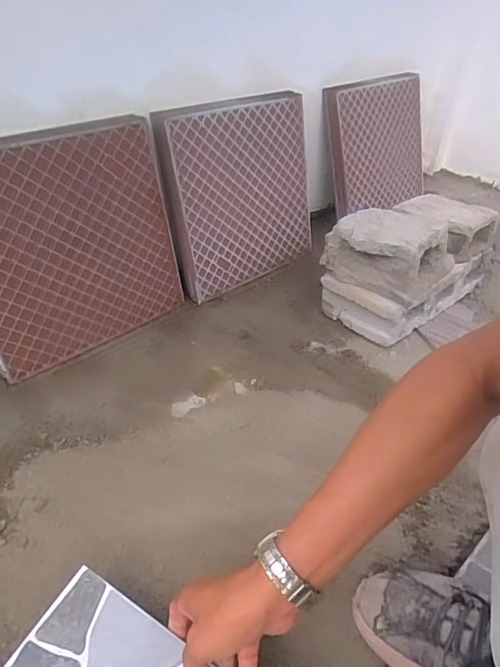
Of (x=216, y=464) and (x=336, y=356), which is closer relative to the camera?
(x=216, y=464)

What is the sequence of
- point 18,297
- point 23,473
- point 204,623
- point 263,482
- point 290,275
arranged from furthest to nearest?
point 290,275 → point 18,297 → point 23,473 → point 263,482 → point 204,623

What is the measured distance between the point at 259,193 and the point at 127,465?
0.637 metres

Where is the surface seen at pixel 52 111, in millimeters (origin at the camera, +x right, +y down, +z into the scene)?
(-328, -368, 750)

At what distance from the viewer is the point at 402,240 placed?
80.8cm

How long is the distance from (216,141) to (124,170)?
0.194 m

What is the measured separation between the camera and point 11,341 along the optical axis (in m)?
0.790

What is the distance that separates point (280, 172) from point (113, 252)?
418mm

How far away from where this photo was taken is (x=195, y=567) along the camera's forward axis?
0.528 m

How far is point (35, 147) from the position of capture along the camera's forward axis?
2.358 feet

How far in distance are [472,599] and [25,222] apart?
0.807 metres

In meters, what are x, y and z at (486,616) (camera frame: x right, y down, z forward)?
(0.235, 0.281, 0.450)

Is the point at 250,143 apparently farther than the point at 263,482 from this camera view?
Yes

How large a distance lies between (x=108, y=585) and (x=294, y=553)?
0.730 ft

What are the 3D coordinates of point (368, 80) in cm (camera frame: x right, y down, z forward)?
(30.7, -65.8, 117.5)

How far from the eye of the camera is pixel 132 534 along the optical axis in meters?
0.568

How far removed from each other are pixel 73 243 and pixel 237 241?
0.353 metres

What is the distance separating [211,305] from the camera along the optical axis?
101.0 centimetres

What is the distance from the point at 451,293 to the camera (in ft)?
3.247

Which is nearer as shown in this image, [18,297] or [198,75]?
[18,297]

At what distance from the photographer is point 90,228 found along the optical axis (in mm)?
819

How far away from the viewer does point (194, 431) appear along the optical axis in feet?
2.393

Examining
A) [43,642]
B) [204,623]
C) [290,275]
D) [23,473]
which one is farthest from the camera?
[290,275]
